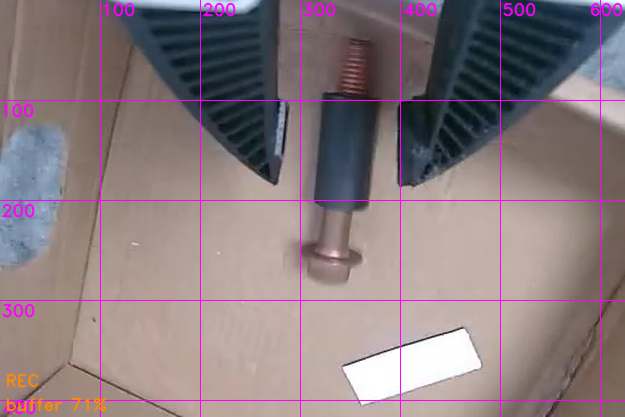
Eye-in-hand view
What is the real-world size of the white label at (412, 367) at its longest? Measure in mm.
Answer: 51 mm
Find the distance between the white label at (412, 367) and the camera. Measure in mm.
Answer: 209 mm
